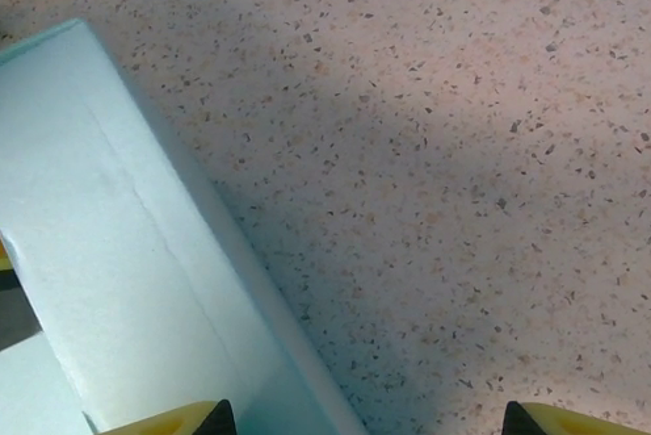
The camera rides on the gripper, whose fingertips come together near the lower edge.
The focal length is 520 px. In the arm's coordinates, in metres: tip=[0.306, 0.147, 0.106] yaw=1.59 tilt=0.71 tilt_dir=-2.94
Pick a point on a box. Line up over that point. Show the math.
Box: at (112, 259)
Spot straight below the gripper: (410, 394)
Offset right in the image ~ -0.054 m
Offset up in the image ~ 0.033 m
Image right, in the arm's axes = (cos(yaw), sin(yaw)) = (cos(1.59), sin(1.59)) = (-0.019, 1.000)
Image up, in the arm's axes = (-sin(yaw), cos(yaw)) = (-1.000, -0.019)
Move = offset right * image right + offset up * image up = -0.054 * (-0.019, 1.000) + 0.033 * (-1.000, -0.019) = (-0.032, -0.055) m
Goal = tip + move = (0.306, 0.147) + (-0.032, -0.055) = (0.274, 0.092) m
Distance to move = sqrt((-0.032)**2 + (-0.055)**2) = 0.064 m
Already lined up (within 0.02 m)? 0.064 >= 0.02, so no
